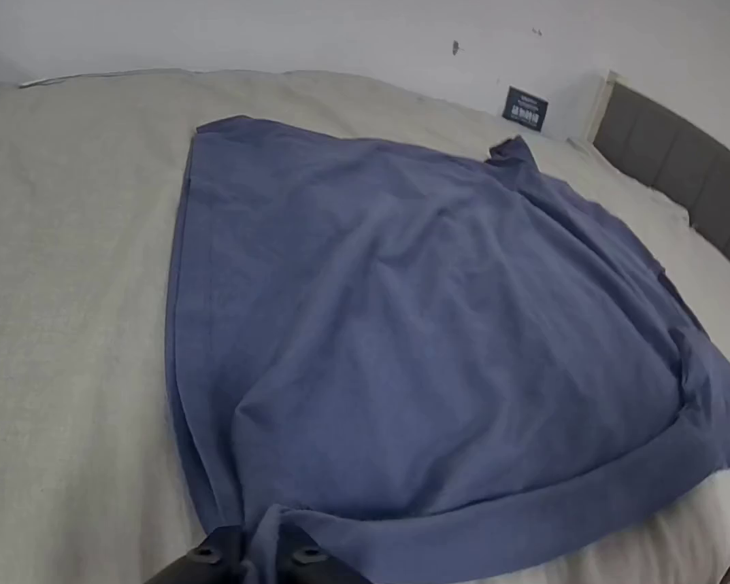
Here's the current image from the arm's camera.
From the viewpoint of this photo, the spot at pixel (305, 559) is 0.076 m away.
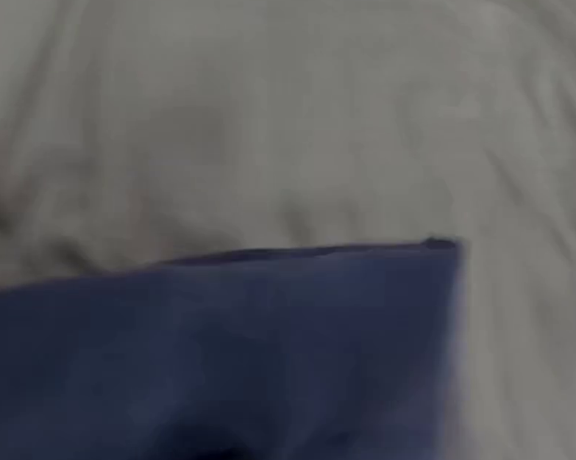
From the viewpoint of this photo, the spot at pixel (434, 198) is 0.210 m away.
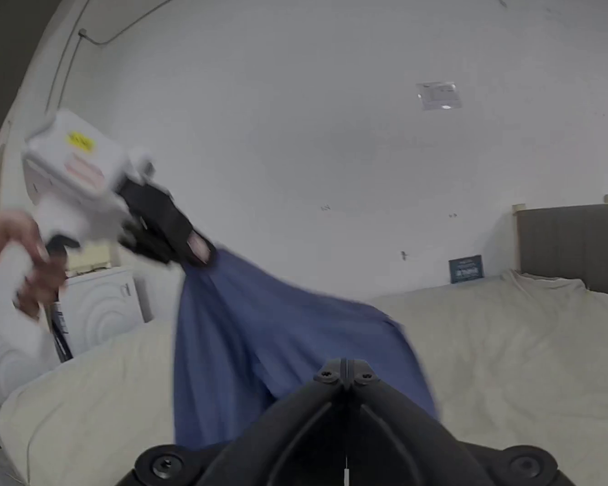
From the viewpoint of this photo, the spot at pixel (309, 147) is 1.252 m away.
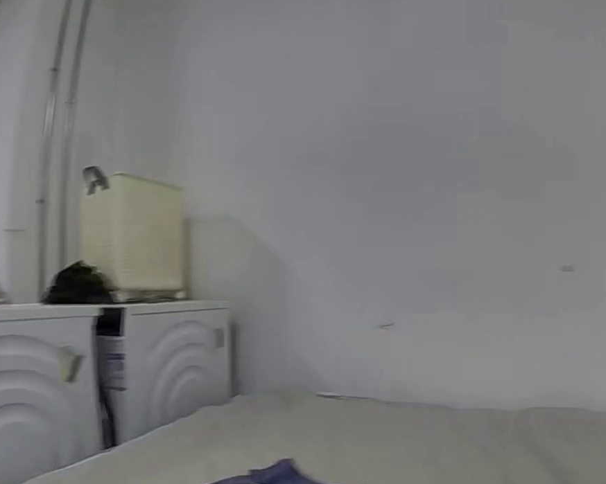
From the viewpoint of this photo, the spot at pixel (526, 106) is 1.284 m away.
